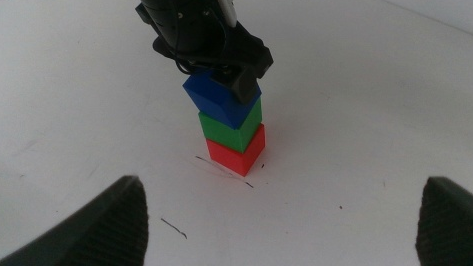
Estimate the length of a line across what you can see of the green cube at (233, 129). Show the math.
Physical span: about 6.2 cm
Endpoints: (205, 136), (259, 124)
Span in the image = sqrt((259 - 205)^2 + (136 - 124)^2) = 55 px
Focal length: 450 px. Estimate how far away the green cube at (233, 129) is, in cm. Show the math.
Depth = focal length * physical span / span in the image = 450 * 6.2 / 55 = 50.7 cm
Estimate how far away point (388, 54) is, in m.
0.65
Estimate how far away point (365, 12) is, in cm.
70.0
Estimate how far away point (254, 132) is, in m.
0.51
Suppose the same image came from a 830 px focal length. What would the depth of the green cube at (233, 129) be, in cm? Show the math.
Depth = focal length * physical span / span in the image = 830 * 6.2 / 55 = 93.6 cm
